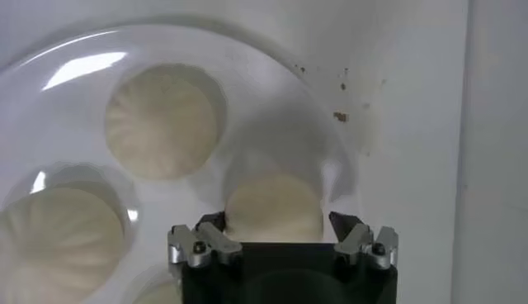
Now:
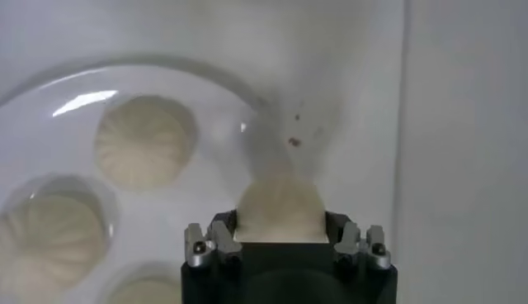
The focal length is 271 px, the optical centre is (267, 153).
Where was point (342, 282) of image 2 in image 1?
on the gripper
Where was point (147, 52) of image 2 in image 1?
[164, 10]
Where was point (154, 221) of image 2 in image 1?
[181, 217]
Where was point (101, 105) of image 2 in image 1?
[111, 75]
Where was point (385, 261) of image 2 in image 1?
on the gripper
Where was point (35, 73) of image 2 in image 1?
[32, 38]
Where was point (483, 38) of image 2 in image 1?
out of view
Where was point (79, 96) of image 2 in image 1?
[84, 64]
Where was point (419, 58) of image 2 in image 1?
out of view
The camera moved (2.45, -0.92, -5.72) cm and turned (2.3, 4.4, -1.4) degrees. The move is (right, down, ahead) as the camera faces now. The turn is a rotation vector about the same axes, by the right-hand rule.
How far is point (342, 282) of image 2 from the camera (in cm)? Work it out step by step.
Same point in image 1: it moves with the camera, so can't triangulate
Depth: about 13.0 cm
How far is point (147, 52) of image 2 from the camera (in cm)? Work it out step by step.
Same point in image 1: (164, 10)
Lens distortion: small
Corrected for the turn = (164, 10) rotated by (-2.3, -4.4, 1.4) degrees = (145, 17)
Parallax in y = 17 - 52 = -35 px
Pixels from centre = 17 - 153 = -136 px
Depth = (focal length * move down - pixels from centre * move ahead) / parallax = (271 * (-0.92) - (-136) * (-5.72)) / (-35) = (-249.32 - 777.92) / (-35) = -1027.24 / (-35) = 29.3 cm
